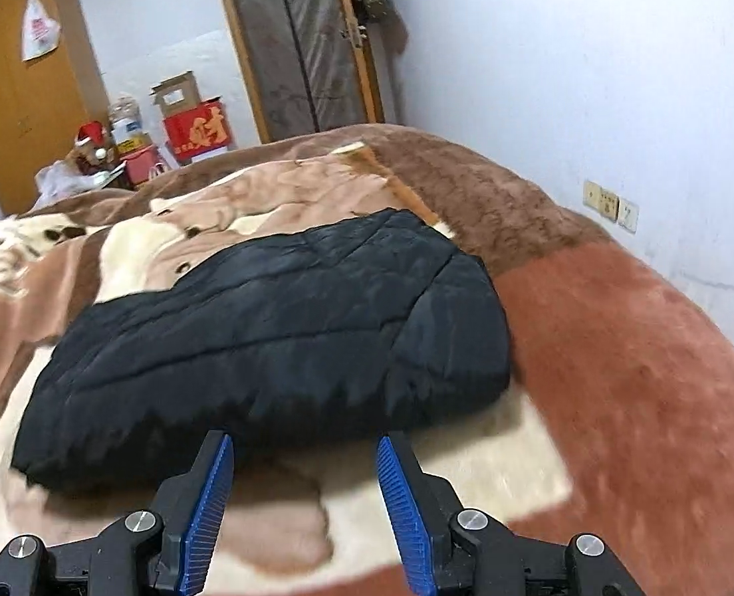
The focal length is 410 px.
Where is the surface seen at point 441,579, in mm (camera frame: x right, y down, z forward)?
(16, 52, 63)

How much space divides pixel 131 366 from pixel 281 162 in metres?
0.760

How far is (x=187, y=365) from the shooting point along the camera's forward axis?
0.978 feet

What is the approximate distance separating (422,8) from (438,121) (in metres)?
0.688

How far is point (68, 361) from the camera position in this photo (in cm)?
36.6

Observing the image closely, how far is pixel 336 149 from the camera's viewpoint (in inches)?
42.27

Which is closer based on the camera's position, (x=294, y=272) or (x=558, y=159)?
(x=294, y=272)

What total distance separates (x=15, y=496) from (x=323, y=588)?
403 millimetres

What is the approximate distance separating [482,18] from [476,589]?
1.895 m

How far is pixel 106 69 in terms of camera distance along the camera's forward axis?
2053 millimetres

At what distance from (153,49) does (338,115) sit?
4.903 feet

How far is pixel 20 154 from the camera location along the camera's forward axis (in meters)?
1.669

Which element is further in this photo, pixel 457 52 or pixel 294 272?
pixel 457 52

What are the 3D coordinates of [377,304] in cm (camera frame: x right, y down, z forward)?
(0.9, 0.5, 34.0)

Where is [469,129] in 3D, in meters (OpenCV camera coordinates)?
(0.545, -0.862, 1.928)

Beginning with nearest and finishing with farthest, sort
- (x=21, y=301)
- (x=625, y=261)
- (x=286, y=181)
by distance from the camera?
(x=625, y=261), (x=21, y=301), (x=286, y=181)

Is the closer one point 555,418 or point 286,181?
point 555,418

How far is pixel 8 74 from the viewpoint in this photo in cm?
140.9

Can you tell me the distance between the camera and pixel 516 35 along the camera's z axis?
1.256 meters

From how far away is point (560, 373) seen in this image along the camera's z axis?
33.4 centimetres

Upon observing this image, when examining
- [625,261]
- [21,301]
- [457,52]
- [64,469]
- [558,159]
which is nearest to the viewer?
[64,469]

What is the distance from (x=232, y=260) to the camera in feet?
1.374

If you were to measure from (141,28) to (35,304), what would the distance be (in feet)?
8.115
